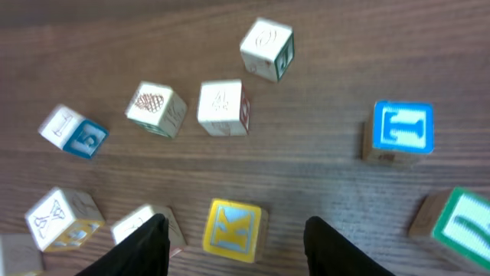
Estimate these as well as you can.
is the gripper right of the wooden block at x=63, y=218 Yes
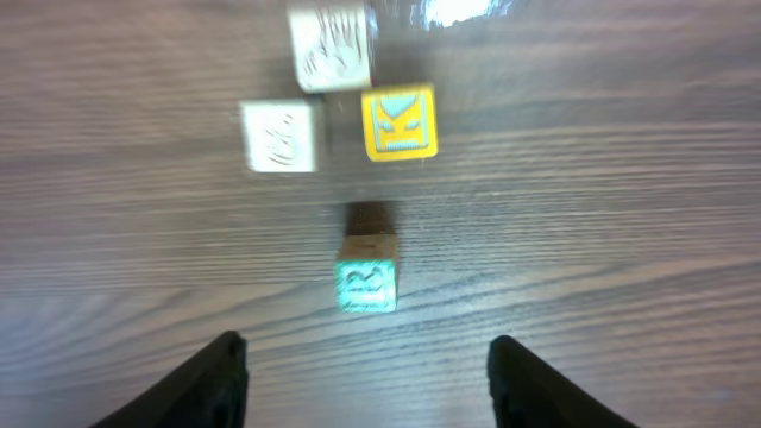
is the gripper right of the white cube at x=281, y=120 Yes
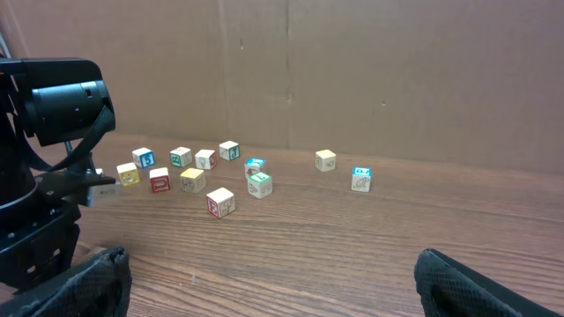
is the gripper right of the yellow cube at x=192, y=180 Yes
